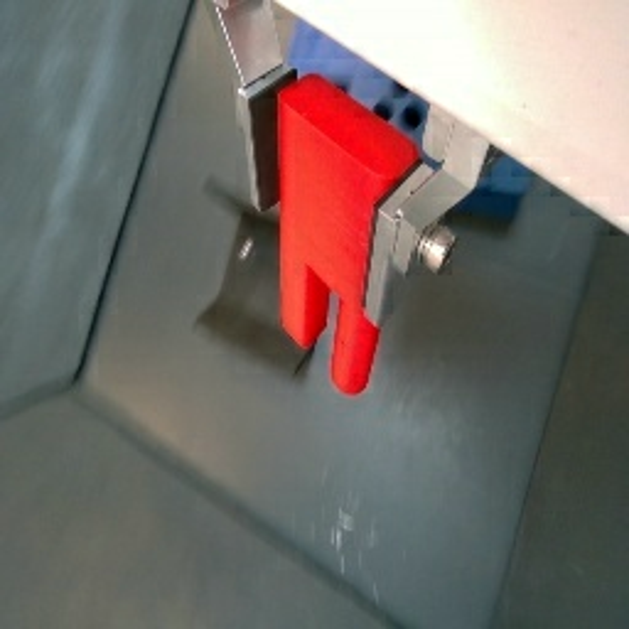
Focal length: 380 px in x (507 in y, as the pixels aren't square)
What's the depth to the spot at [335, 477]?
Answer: The depth is 36.3cm.
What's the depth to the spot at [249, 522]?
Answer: The depth is 37.9cm.
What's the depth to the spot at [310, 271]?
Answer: The depth is 16.8cm.
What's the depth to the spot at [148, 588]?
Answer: The depth is 34.2cm.
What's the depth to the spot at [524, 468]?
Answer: The depth is 31.1cm.
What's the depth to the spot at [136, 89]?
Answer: The depth is 47.9cm.
